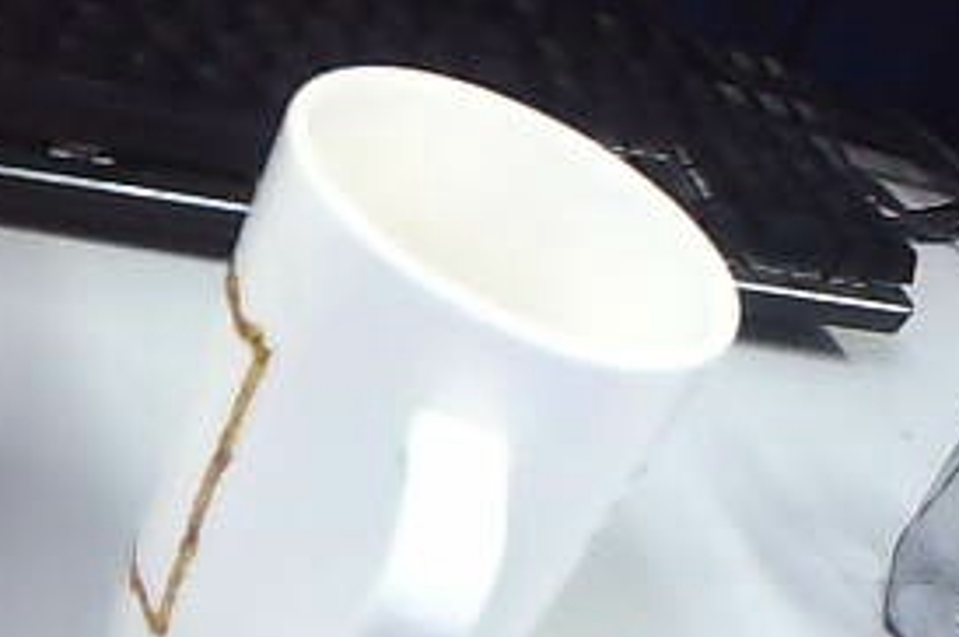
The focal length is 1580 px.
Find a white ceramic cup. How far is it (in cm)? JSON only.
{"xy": [477, 316], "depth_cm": 23.2}
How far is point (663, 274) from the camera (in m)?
0.287
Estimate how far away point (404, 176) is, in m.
0.286
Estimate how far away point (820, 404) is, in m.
0.551
